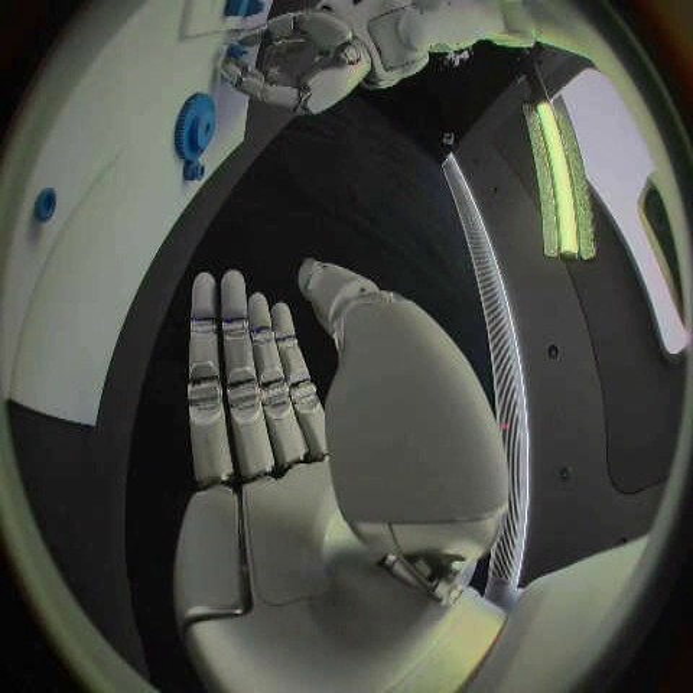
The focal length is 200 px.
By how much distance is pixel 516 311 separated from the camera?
3.770 feet

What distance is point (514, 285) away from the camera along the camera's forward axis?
118.7 centimetres

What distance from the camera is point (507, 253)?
49.69 inches

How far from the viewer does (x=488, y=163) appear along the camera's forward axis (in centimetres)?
138.0

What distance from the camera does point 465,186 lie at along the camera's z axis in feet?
5.605

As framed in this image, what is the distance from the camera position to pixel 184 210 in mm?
171

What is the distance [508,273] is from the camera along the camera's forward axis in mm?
1247

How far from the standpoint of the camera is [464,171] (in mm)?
1726

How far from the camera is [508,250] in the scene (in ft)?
4.091
